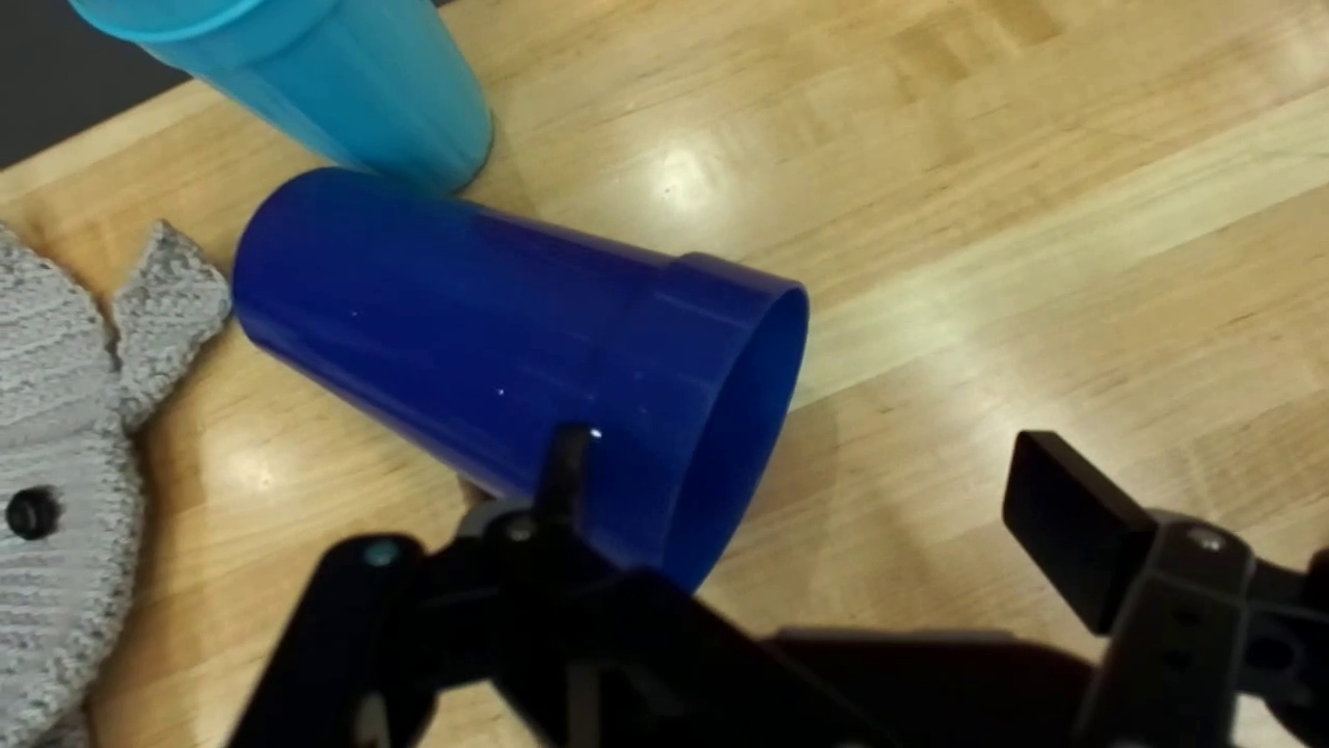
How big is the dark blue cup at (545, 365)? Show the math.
True span ~ 16.3 cm
Edges: (236, 256), (773, 446)
Span in pixels = sqrt((773 - 236)**2 + (446 - 256)**2) = 570 px
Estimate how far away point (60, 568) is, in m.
0.258
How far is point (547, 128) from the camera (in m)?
0.286
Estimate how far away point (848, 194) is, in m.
0.256
